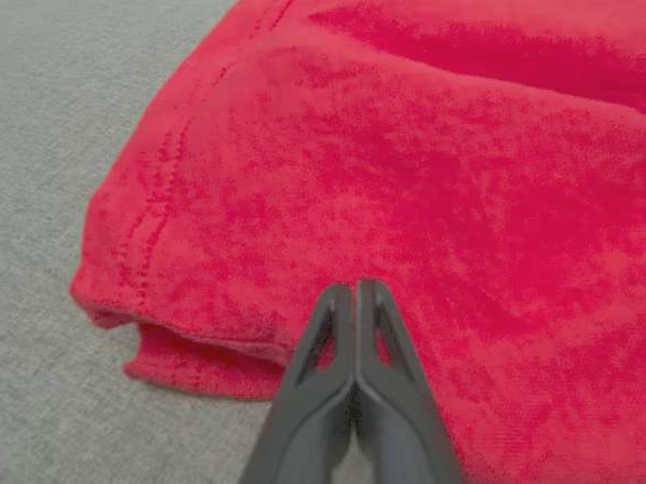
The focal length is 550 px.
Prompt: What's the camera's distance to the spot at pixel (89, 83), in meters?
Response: 0.278 m.

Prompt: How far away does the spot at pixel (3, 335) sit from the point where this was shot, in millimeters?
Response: 162 mm.

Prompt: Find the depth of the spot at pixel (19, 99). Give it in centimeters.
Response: 28.2 cm.

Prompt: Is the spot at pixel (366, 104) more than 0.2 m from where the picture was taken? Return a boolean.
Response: False

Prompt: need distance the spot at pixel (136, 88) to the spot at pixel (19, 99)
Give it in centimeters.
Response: 6.9 cm.

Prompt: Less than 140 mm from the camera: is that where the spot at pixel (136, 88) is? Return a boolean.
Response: False

